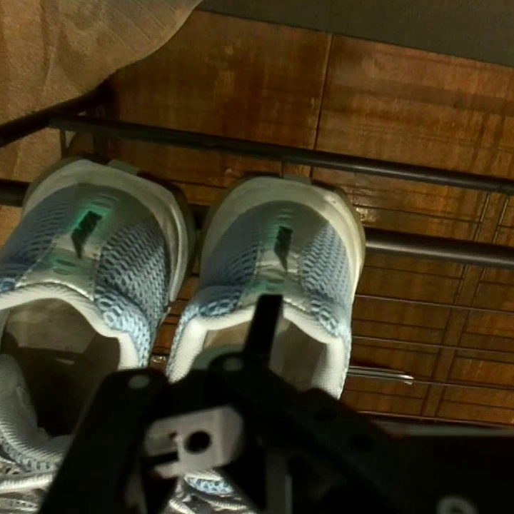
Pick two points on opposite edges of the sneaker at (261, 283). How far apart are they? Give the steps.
Actual size ≈ 6.8 cm
Edges: (200, 275), (354, 297)
Size in pixels = sqrt((354 - 200)^2 + (297 - 275)^2) = 156 px
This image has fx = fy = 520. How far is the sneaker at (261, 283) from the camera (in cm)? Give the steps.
Distance from the camera = focal length * actual size / size in pixels = 520 * 6.8 / 156 = 22.7 cm
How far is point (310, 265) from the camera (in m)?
0.214
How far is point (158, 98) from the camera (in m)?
0.569
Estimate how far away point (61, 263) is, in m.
0.196
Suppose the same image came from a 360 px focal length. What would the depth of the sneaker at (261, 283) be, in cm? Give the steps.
Distance from the camera = focal length * actual size / size in pixels = 360 * 6.8 / 156 = 15.7 cm
